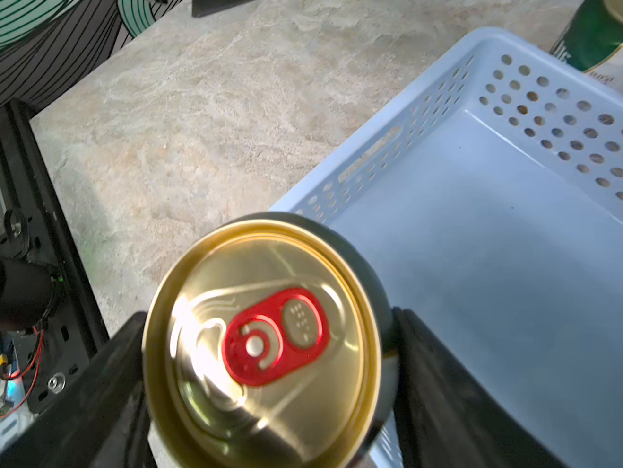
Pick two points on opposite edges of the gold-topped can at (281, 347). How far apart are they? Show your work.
Actual size ≈ 5.6 cm
Opposite edges: (142, 347), (395, 347)
Apparent size = 395 - 142 = 253 px
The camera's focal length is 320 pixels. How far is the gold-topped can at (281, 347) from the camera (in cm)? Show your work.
Depth = focal length * actual size / apparent size = 320 * 5.6 / 253 = 7.1 cm
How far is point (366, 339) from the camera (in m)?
0.067
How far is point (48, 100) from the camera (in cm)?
52.7
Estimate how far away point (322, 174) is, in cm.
24.2
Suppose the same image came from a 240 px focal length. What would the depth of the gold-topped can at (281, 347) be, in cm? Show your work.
Depth = focal length * actual size / apparent size = 240 * 5.6 / 253 = 5.3 cm
